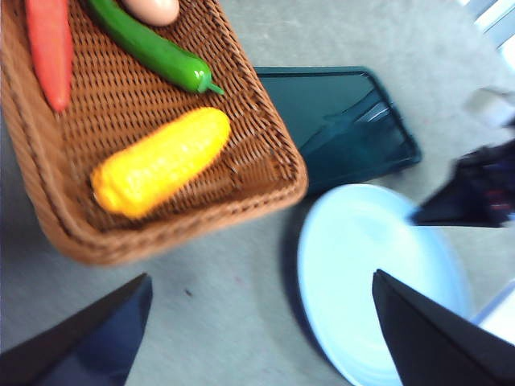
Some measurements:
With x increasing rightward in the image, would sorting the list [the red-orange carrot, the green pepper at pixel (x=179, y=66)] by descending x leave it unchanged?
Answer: No.
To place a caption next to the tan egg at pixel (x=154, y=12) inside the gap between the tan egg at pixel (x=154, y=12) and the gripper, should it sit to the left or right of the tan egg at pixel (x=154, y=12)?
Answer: Right.
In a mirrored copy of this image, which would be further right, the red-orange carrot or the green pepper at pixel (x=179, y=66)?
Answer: The red-orange carrot.
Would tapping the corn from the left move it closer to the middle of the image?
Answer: Yes.
